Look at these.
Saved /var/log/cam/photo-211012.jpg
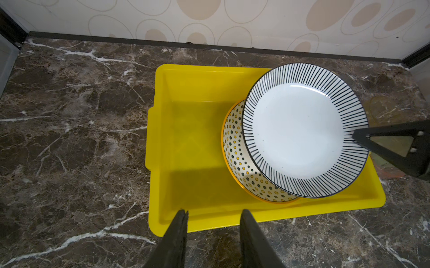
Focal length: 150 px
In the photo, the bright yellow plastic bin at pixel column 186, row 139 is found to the left of the gripper.
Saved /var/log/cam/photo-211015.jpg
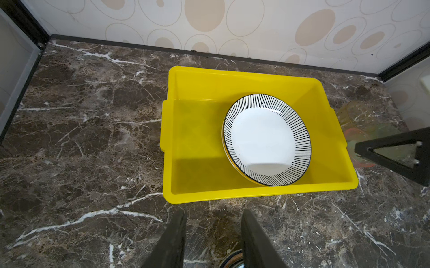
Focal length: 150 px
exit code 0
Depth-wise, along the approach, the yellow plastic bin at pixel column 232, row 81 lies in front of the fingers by 0.296 meters.
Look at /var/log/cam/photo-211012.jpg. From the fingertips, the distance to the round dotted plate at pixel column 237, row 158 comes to 0.197 meters.
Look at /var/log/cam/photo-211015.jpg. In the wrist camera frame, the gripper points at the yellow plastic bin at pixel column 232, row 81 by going up.
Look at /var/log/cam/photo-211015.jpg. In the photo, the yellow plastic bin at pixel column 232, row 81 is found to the right of the gripper.
